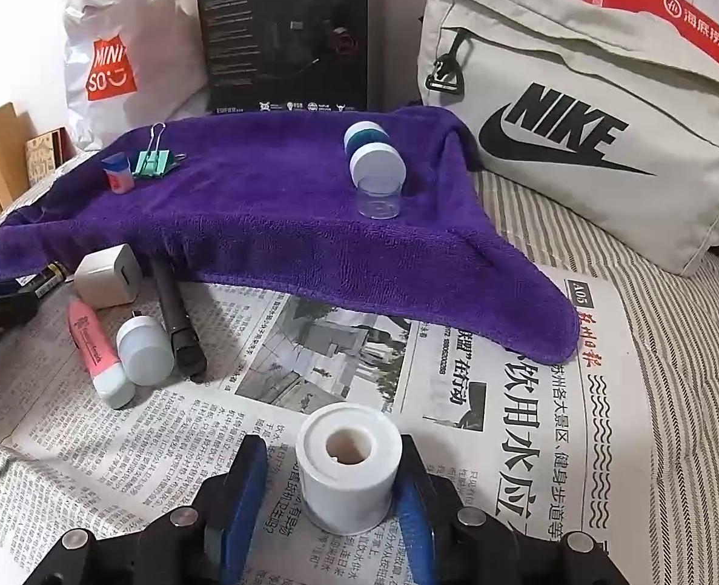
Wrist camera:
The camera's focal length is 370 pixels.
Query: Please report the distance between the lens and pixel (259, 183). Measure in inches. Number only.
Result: 10.5
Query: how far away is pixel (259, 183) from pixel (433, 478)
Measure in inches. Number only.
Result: 9.5
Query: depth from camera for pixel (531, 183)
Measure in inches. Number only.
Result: 11.2
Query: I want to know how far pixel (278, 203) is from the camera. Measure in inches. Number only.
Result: 9.5
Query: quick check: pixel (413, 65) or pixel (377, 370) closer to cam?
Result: pixel (377, 370)
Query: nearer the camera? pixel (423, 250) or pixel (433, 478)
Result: pixel (433, 478)
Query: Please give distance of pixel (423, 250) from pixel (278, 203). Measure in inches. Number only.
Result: 5.0
